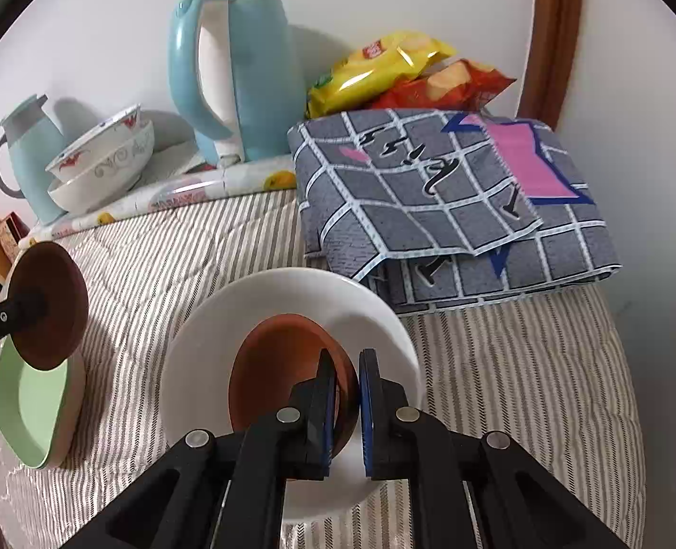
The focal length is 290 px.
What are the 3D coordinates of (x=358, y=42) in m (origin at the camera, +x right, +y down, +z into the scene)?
(0.025, -0.323, 0.314)

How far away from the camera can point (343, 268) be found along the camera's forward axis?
159 mm

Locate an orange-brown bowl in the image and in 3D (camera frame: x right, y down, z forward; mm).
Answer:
(279, 368), at (-25, 40, 119)

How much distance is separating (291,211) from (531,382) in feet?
0.792

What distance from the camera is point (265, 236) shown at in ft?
0.815

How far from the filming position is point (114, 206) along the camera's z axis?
0.280 meters

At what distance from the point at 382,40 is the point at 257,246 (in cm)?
29.6

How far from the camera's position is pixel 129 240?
10.68 inches

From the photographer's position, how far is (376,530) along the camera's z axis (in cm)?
11.5

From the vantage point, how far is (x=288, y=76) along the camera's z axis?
25.7 centimetres

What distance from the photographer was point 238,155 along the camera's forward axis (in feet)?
0.920

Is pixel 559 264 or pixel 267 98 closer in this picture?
pixel 559 264

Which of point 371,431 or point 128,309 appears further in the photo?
point 128,309

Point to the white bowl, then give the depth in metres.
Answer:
(246,311), 0.151 metres

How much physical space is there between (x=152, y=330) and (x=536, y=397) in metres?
0.289

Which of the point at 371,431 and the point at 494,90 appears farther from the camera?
the point at 494,90

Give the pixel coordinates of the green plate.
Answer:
(27, 401)

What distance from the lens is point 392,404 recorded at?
0.270ft

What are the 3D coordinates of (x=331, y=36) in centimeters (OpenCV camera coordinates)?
(-1.3, -32.7, 30.6)

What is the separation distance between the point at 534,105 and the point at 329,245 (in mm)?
445
